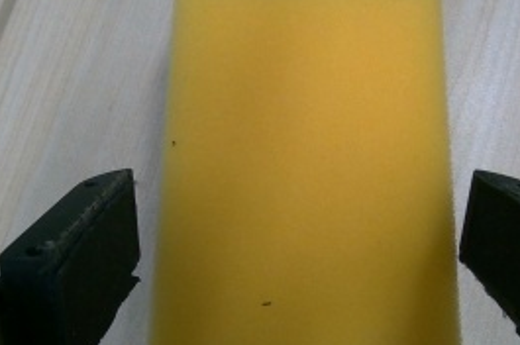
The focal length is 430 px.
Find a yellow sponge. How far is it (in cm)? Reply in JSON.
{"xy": [305, 298], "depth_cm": 9.5}
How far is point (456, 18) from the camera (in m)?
0.14
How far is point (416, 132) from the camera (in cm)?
10.1
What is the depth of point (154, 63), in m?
0.14
